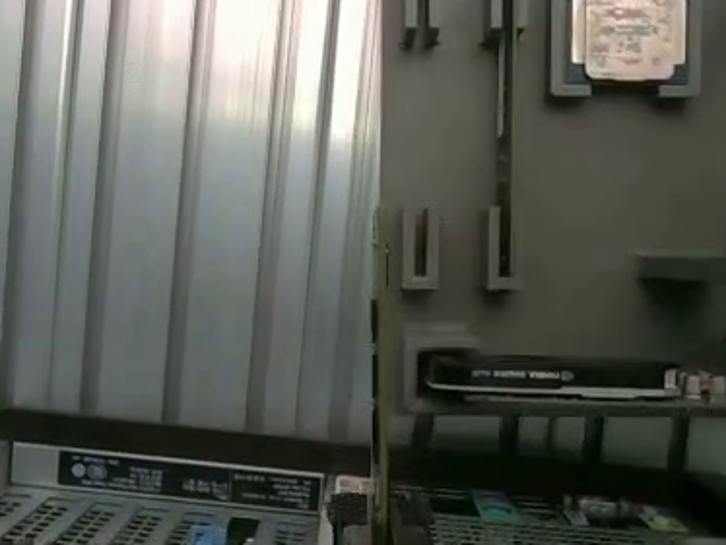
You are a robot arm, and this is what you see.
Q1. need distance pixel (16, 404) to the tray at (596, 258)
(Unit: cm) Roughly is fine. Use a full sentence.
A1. The distance separating pixel (16, 404) and the tray at (596, 258) is roughly 28 cm.

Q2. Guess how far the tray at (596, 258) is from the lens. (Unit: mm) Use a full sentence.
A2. From the viewpoint of this photo, the tray at (596, 258) is 343 mm away.

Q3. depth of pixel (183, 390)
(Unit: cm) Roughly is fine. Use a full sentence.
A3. The camera sees pixel (183, 390) at a depth of 35 cm.

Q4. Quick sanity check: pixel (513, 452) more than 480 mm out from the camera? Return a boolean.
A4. false

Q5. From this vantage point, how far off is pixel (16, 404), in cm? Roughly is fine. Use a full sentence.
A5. From the viewpoint of this photo, pixel (16, 404) is 35 cm away.

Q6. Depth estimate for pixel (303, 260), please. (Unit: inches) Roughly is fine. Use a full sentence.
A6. The camera is separated from pixel (303, 260) by 14 in.

